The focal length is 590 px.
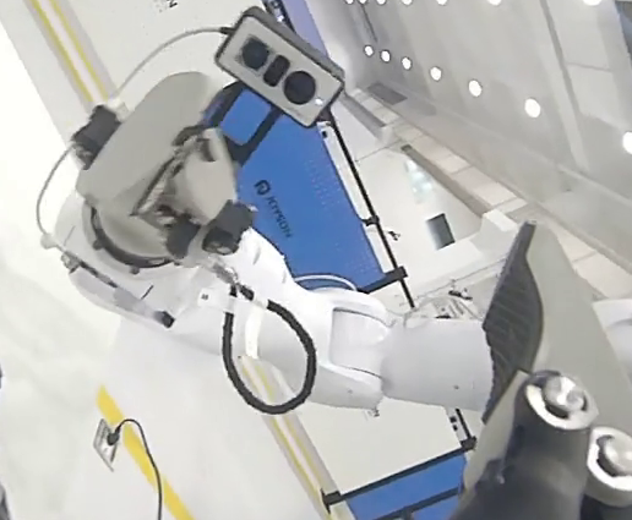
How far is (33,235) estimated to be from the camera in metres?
0.529

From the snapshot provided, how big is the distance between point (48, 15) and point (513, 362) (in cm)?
328.6

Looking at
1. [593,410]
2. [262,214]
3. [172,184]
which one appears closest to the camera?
[593,410]

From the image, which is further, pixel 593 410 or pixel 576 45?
pixel 576 45

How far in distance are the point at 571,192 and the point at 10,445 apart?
6714mm

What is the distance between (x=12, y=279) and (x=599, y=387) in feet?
1.551

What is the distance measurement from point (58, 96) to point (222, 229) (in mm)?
2674

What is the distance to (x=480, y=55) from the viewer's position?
256.80 inches

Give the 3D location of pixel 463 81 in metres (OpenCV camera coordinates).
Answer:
(1.740, -2.109, 6.975)

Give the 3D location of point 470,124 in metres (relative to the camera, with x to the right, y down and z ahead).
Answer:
(1.892, -1.670, 7.314)

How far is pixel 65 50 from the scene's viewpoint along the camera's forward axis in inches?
111.93

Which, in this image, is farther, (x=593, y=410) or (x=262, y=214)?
(x=262, y=214)

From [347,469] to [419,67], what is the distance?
5.034 meters

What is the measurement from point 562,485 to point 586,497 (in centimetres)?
1.2

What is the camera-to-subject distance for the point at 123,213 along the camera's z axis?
0.198 metres

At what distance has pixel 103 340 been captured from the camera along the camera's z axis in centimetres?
59.7

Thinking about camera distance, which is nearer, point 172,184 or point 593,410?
point 593,410

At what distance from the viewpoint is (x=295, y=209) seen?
336.7 centimetres

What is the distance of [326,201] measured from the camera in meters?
3.372

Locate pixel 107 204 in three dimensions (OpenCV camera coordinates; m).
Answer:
(-0.073, -0.019, 0.199)

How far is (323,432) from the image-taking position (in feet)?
14.179

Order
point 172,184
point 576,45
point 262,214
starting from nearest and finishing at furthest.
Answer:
1. point 172,184
2. point 262,214
3. point 576,45

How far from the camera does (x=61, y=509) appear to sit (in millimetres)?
428
